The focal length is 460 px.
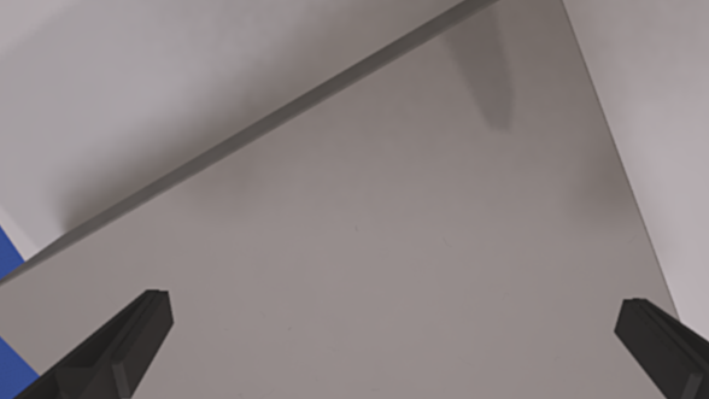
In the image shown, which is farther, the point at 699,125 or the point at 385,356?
the point at 699,125

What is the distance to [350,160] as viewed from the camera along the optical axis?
14.0 cm

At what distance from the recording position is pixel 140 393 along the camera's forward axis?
0.18 m

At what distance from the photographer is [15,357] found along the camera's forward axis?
122.7 centimetres

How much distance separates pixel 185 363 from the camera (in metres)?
0.17

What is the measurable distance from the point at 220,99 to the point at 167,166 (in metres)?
0.04

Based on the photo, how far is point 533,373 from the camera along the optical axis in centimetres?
16.8

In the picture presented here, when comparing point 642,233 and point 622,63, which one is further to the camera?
point 622,63

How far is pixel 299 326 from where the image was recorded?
0.16 metres

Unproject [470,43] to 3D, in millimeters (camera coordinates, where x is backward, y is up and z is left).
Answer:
(-127, 43, -32)

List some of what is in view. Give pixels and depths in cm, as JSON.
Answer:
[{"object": "box", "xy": [380, 245], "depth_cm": 15.1}]

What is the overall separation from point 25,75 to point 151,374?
0.446 ft

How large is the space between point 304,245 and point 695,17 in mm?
169

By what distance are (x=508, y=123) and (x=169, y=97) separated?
0.453 feet

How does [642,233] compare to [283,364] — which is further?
[283,364]

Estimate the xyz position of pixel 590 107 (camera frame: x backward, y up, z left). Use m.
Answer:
(-0.132, 0.026, -0.067)

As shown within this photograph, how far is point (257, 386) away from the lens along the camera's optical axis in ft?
0.57

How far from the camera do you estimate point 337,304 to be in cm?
16.0
